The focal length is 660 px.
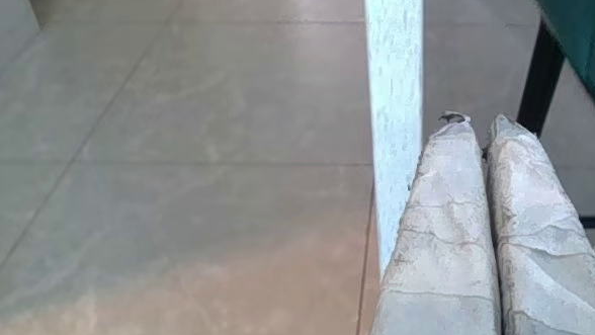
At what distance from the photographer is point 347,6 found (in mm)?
1888

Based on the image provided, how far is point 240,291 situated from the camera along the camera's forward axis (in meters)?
1.107

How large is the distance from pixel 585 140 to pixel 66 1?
4.981ft

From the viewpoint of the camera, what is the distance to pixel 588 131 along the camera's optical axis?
1341mm

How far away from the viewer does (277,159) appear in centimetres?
137.4

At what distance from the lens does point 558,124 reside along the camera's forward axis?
53.73 inches

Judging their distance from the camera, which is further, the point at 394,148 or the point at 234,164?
the point at 234,164

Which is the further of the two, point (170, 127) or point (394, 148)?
point (170, 127)

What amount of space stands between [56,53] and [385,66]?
149.2 centimetres

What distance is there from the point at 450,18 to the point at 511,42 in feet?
0.652

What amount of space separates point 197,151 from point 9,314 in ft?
1.524

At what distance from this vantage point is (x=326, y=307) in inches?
41.64

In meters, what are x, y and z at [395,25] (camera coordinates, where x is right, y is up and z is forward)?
(0.071, 0.101, 0.466)

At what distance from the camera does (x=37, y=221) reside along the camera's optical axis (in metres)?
1.297

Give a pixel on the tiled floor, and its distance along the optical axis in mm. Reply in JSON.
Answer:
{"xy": [158, 207], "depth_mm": 1294}

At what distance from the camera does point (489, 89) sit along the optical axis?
1.507 m

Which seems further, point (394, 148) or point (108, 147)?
point (108, 147)

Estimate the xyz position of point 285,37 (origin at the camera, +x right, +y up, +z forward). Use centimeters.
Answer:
(-2.0, 34.2, 177.7)
